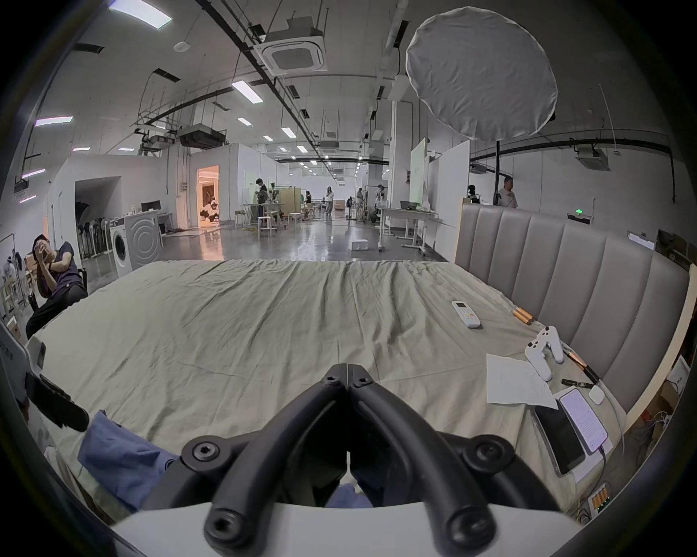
**Give me the depth of the spot at x=431, y=186.
Options: 3.56 m | 6.76 m | 12.85 m | 1.87 m**
3.56 m

**Give me the depth of the spot at x=412, y=273.
Options: 0.91 m | 0.63 m**
0.91 m

**Give me the depth of the spot at x=510, y=260.
Options: 0.64 m | 2.86 m | 1.35 m | 0.30 m**
0.64 m

**Give me the depth of the spot at x=285, y=156.
Options: 6.75 m | 14.31 m | 9.83 m**
6.75 m

**Give me the depth of the spot at x=505, y=168.
Options: 6.30 m | 3.73 m**
6.30 m

**Give me the depth of the spot at x=288, y=115.
Options: 5.45 m | 10.17 m**
5.45 m

**How much distance separates the camera from the spot at x=469, y=414?
Options: 0.41 m | 0.26 m | 1.06 m | 0.66 m**
0.26 m

**The spot at x=510, y=260 is how far from the spot at x=505, y=168?
Options: 9.50 m | 5.40 m**
9.50 m

